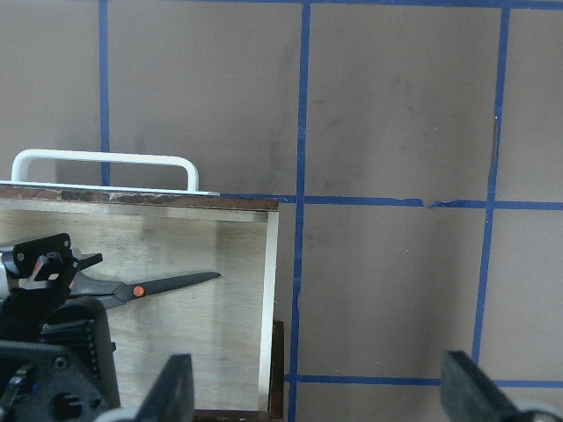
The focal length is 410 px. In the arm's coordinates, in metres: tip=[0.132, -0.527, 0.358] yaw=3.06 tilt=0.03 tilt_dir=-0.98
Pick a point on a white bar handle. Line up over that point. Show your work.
White bar handle: pixel (28, 156)
Where the gripper would land: (299, 237)
Error right in the picture ≈ -0.245 m
Error up in the picture ≈ 0.097 m
Picture right, in the arm's axes = (cos(yaw), sin(yaw)) = (cos(3.06), sin(3.06)) = (-0.997, 0.082)
Picture up, in the arm's axes = (-sin(yaw), cos(yaw)) = (-0.082, -0.997)
Move = error right × picture right + error up × picture up = -0.245 × (-0.997, 0.082) + 0.097 × (-0.082, -0.997) = (0.236, -0.117) m
Goal = tip + move = (0.132, -0.527) + (0.236, -0.117) = (0.368, -0.644) m
Distance to move = √(0.236² + (-0.117)²) = 0.263 m
Lined up before the move (within 0.02 m)? 0.263 ≥ 0.02, so no
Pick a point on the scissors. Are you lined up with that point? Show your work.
Scissors: pixel (114, 294)
Where the gripper would land: (299, 237)
Error right in the picture ≈ -0.178 m
Error up in the picture ≈ -0.034 m
Picture right, in the arm's axes = (cos(yaw), sin(yaw)) = (cos(3.06), sin(3.06)) = (-0.997, 0.082)
Picture up, in the arm's axes = (-sin(yaw), cos(yaw)) = (-0.082, -0.997)
Move = error right × picture right + error up × picture up = -0.178 × (-0.997, 0.082) + (-0.034) × (-0.082, -0.997) = (0.180, 0.019) m
Goal = tip + move = (0.132, -0.527) + (0.180, 0.019) = (0.312, -0.508) m
Distance to move = √(0.180² + 0.019²) = 0.181 m
Lined up (within 0.02 m)? 0.181 ≥ 0.02, so no
